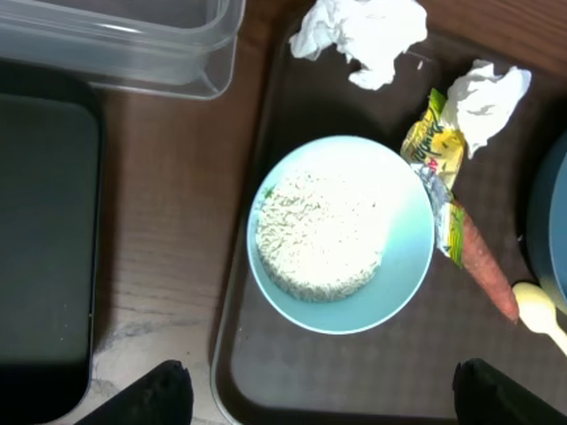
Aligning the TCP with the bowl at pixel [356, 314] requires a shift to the right.
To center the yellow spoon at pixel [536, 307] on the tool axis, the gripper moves 17.7 cm to the right and 13.5 cm down.
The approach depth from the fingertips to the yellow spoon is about 21.3 cm.
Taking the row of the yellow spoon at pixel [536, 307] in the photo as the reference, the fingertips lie below it.
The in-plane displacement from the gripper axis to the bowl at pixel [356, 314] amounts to 2.5 cm to the right and 9.8 cm down.
